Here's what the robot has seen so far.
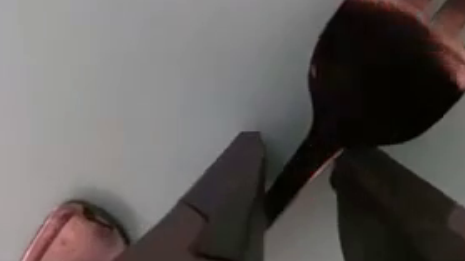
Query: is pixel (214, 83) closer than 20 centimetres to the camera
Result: Yes
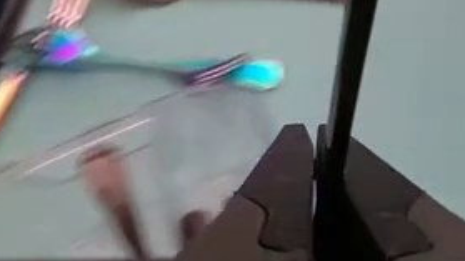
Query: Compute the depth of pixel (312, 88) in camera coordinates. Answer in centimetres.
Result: Approx. 35.5 centimetres
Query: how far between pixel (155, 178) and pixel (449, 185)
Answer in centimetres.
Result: Approx. 18.0 centimetres
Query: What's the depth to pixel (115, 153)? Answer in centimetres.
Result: Approx. 36.5 centimetres
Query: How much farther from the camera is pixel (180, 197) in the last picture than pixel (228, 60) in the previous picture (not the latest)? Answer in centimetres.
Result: 24.3 centimetres
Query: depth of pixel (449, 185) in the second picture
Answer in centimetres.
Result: Approx. 32.0 centimetres
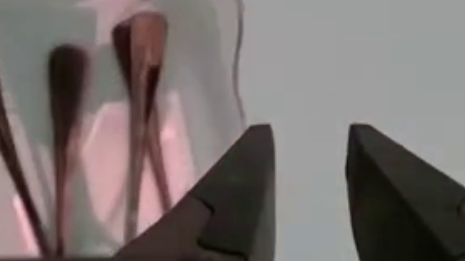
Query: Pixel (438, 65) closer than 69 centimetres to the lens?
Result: Yes
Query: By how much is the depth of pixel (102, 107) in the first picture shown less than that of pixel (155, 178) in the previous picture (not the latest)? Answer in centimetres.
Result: 24.4 centimetres
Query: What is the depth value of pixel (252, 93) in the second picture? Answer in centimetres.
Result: Approx. 36.2 centimetres
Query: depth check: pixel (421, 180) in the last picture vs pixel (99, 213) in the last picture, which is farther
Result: Pixel (99, 213) in the last picture
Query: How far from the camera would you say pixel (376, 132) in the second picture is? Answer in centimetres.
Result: Approx. 33.8 centimetres
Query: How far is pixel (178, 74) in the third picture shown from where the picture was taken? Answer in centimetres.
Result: Approx. 29.4 centimetres
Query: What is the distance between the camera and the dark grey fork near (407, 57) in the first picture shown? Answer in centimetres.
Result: Approx. 9.3 centimetres
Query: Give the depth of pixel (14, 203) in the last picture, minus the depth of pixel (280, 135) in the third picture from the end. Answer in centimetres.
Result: 17.5 centimetres
